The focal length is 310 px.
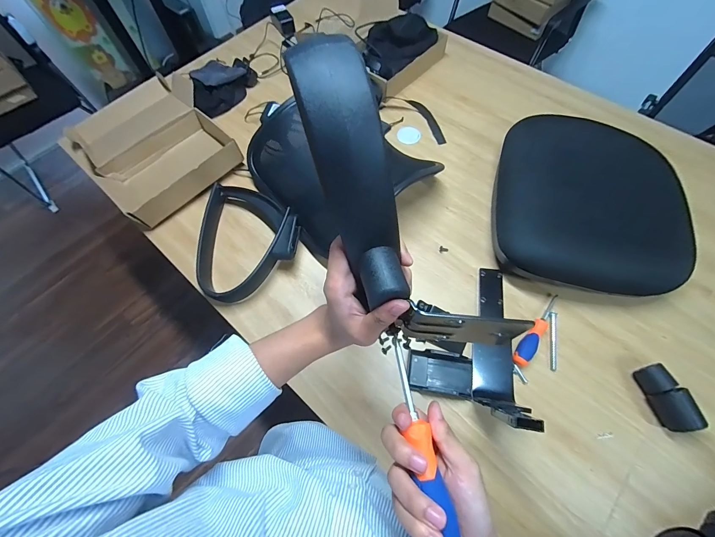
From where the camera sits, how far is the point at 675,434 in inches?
22.60

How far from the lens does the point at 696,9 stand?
4.704 feet

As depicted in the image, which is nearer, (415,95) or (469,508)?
(469,508)

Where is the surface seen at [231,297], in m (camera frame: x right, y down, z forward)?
(-0.275, 0.063, 0.678)

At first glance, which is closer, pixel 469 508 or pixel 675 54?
pixel 469 508

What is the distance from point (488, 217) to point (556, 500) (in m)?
0.582

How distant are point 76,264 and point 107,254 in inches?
7.62

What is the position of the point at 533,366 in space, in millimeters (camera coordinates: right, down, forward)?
(349, 195, 619)

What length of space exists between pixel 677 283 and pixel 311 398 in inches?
30.41

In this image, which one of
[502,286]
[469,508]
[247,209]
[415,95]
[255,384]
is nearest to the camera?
[469,508]

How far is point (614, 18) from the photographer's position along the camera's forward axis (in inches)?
65.00

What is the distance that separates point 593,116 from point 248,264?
3.488 feet

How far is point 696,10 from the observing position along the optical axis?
1.434m

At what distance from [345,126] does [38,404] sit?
7.100 feet

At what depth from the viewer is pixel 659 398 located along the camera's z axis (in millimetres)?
578

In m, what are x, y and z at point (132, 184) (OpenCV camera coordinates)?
(-0.651, -0.242, 0.901)

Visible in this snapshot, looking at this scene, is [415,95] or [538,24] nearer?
[415,95]

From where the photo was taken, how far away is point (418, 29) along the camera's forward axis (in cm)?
100.2

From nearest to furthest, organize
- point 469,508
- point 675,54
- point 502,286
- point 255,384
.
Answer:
point 469,508, point 255,384, point 502,286, point 675,54

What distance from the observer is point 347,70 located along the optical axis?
0.201m

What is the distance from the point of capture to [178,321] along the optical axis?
1.569m

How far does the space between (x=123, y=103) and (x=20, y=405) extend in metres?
1.580

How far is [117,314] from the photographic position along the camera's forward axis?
1.618 metres
